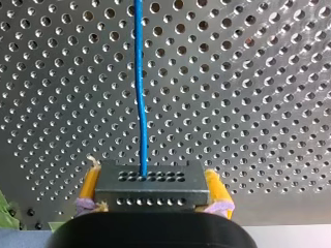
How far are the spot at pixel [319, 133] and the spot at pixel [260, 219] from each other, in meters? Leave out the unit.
0.148
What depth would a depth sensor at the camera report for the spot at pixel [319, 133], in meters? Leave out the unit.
0.340
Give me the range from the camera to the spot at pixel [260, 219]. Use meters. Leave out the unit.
0.423
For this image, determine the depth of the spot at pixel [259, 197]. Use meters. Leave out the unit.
0.399
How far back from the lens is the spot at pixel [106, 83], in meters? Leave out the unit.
0.314
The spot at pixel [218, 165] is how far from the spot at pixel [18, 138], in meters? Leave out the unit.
0.239
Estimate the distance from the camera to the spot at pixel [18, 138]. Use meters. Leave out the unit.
0.359
